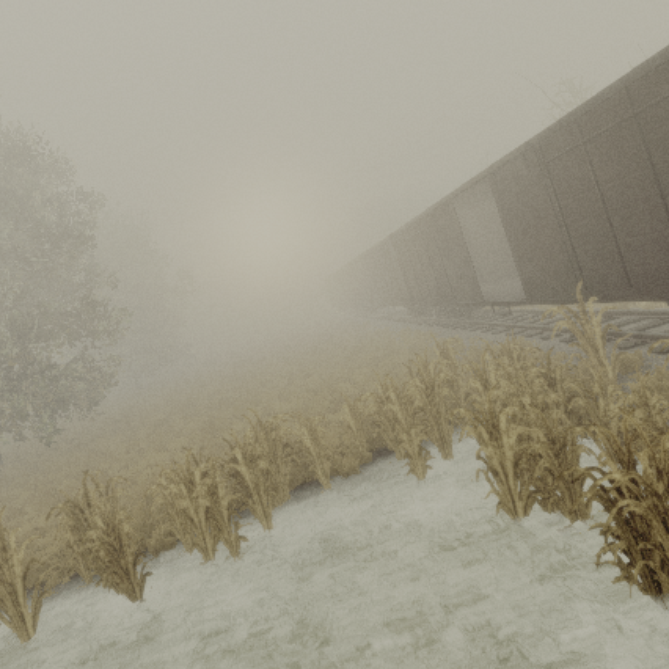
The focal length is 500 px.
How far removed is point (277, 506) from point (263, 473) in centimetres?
74

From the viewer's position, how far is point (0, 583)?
23.7ft

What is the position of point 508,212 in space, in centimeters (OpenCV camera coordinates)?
(428, -310, 1305)

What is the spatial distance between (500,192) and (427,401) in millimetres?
6338

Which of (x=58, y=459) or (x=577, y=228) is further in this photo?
(x=58, y=459)

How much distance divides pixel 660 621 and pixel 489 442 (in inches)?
95.3

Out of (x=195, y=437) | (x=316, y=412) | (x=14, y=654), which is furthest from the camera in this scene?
(x=195, y=437)

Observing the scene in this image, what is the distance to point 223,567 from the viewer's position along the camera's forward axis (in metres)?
8.38

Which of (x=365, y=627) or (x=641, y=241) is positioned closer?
(x=365, y=627)

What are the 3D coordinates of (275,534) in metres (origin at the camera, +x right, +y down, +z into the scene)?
(-1.08, 3.47, 8.98)

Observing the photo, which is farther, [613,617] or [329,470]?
[329,470]

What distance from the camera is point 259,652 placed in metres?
6.38

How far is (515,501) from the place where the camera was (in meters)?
7.31

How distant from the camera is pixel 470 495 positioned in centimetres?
874

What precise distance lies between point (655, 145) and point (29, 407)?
18.8m

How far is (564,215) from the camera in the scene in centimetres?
1092

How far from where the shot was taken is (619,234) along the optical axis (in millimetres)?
9587

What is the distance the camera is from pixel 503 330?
1740 cm

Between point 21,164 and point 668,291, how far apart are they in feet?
70.7

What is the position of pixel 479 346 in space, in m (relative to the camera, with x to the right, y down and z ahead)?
(4.60, 0.33, 17.07)

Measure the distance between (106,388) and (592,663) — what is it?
2267 centimetres

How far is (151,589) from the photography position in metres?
8.24

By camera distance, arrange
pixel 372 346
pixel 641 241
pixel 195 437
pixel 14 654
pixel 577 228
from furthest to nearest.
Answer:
pixel 372 346 → pixel 195 437 → pixel 577 228 → pixel 641 241 → pixel 14 654
